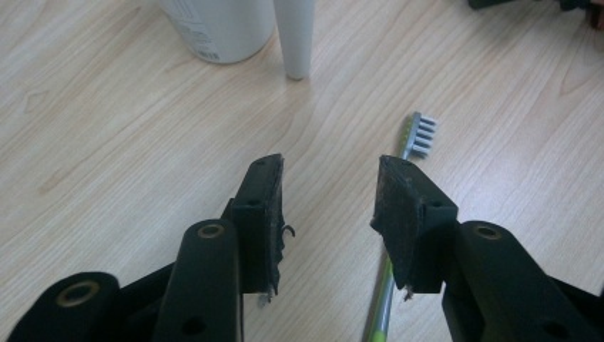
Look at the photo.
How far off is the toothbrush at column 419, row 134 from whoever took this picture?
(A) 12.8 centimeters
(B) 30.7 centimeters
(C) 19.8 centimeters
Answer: (C) 19.8 centimeters
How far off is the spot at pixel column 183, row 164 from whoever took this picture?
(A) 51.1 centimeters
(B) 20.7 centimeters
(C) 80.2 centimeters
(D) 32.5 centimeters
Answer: (B) 20.7 centimeters
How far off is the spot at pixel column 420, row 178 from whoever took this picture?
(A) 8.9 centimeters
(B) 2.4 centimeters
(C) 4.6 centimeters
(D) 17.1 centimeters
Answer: (A) 8.9 centimeters
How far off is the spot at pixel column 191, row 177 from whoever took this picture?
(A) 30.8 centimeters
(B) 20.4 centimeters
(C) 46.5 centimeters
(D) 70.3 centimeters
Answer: (B) 20.4 centimeters
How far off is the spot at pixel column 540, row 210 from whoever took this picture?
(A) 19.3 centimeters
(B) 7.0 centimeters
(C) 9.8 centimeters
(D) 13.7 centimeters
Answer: (A) 19.3 centimeters
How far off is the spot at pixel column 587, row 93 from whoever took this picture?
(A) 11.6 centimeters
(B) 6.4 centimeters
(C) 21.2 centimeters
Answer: (C) 21.2 centimeters
